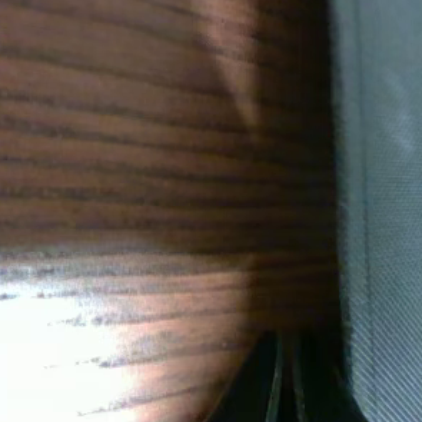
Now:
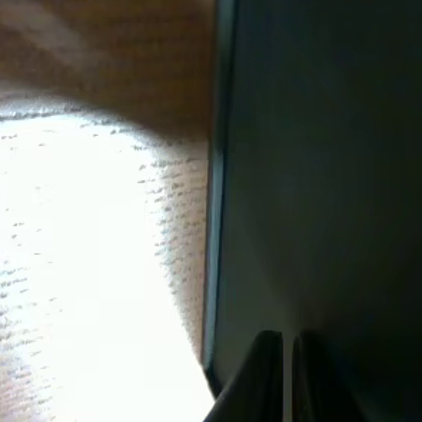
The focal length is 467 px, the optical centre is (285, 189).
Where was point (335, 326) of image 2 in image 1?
moved
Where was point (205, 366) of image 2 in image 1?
out of view
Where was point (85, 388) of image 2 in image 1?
out of view
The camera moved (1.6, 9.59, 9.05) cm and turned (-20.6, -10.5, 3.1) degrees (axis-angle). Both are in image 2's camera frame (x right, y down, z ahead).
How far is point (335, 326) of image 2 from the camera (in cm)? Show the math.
Same point in image 1: it moved, so can't triangulate
Depth by eye ≈ 8.4 cm
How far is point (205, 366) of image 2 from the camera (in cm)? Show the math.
Same point in image 1: out of view, so can't triangulate
Depth by eye ≈ 16.3 cm
